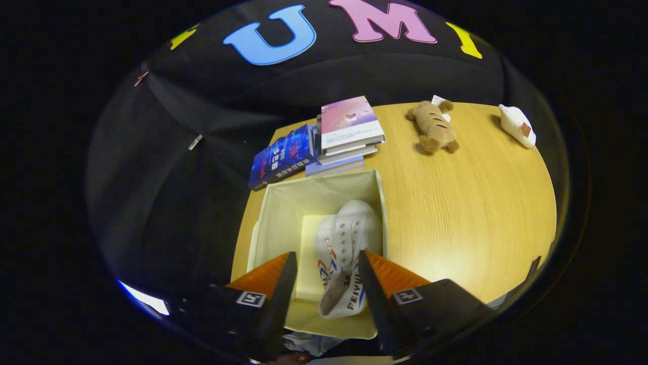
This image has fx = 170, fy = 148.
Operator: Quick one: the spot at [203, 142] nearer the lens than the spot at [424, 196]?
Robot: no
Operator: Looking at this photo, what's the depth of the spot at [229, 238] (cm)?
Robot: Somewhere near 79.4cm.
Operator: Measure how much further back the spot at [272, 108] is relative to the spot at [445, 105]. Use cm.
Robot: Roughly 27.8cm farther from the camera.
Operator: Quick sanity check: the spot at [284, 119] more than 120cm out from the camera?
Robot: no
